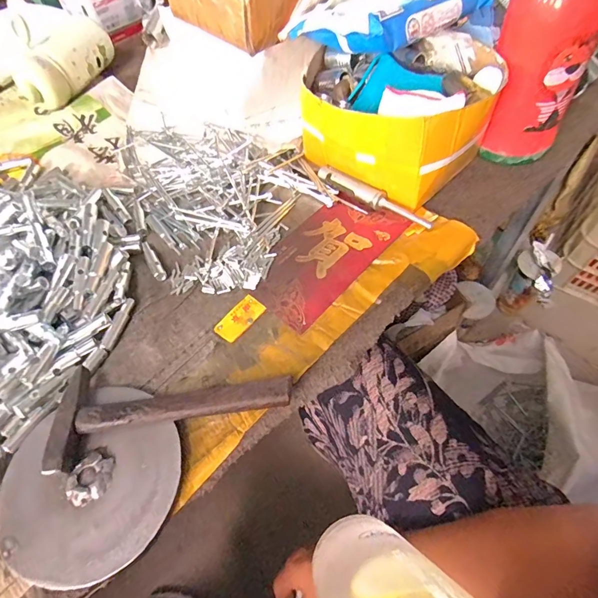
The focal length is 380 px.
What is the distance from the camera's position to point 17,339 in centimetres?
31.4

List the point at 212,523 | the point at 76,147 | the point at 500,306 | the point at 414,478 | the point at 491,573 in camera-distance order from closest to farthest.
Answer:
the point at 491,573 → the point at 414,478 → the point at 76,147 → the point at 212,523 → the point at 500,306

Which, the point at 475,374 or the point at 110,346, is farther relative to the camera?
the point at 475,374

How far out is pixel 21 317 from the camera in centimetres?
30.6

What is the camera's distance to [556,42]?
319 millimetres

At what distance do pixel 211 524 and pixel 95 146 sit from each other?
2.258ft

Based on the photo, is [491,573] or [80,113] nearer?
[491,573]

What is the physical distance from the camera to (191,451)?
28.5 cm

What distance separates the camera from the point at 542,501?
15.13 inches

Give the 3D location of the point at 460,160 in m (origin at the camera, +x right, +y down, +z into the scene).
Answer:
(0.169, -0.144, 0.402)

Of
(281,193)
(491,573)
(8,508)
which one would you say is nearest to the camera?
(8,508)

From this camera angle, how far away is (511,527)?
32.8 cm

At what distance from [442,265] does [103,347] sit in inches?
12.24

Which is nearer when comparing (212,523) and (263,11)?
(263,11)

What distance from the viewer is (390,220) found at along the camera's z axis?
1.253 ft

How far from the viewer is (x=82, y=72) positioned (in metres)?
0.54

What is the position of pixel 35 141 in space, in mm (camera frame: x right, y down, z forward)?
(-352, -211, 514)

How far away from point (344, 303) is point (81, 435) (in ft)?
0.75

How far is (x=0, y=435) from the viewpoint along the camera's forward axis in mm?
295

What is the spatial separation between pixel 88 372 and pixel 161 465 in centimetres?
10.4

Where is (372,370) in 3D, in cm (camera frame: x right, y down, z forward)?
(7.7, 7.5, 40.5)

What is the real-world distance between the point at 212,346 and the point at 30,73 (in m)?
0.46

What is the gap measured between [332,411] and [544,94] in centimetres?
36.7
